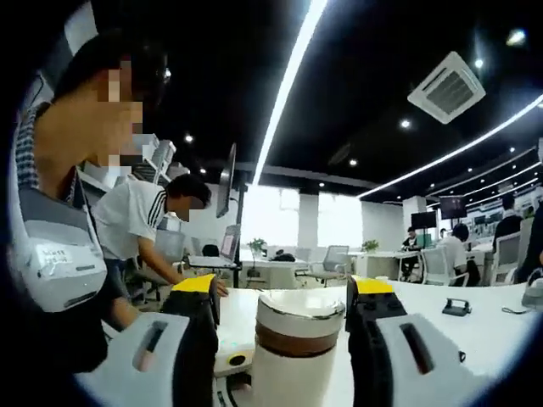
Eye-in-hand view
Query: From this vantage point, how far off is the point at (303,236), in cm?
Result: 476.9 cm
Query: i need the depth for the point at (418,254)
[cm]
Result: 284.6 cm
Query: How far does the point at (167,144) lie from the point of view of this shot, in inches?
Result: 80.8 in
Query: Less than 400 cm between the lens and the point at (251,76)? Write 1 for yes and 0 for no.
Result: 1
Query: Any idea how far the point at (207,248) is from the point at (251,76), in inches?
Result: 108.8 in
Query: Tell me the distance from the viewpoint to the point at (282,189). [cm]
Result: 518.6 cm
